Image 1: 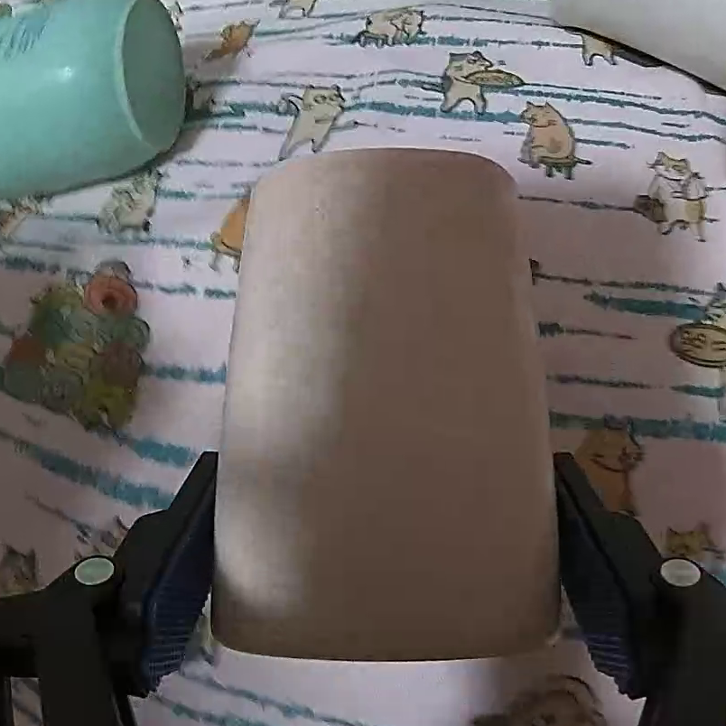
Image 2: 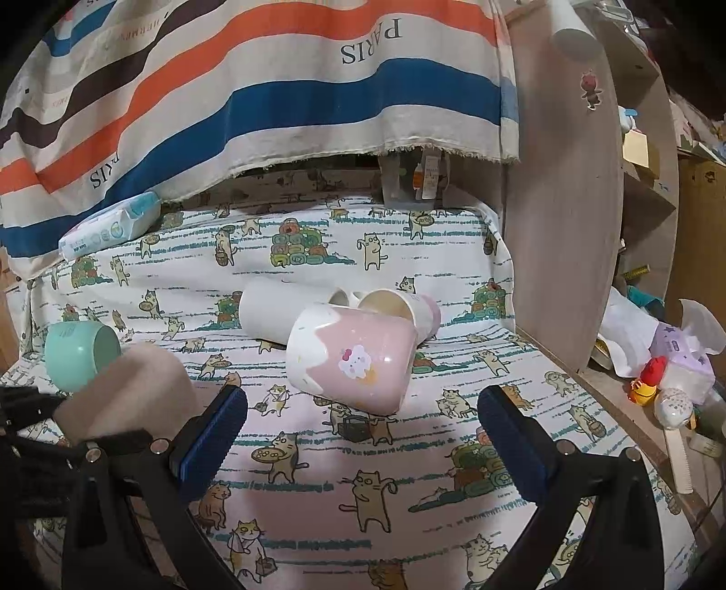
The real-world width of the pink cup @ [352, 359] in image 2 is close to 96 millimetres.
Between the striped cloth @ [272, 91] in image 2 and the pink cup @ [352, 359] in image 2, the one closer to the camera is the pink cup.
